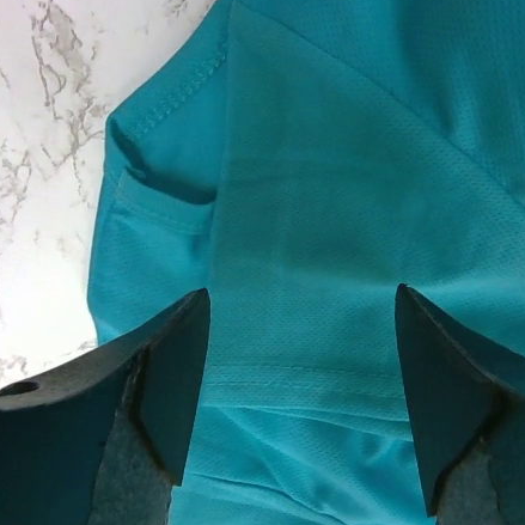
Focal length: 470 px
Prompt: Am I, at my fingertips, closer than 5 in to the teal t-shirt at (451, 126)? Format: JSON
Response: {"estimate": true}

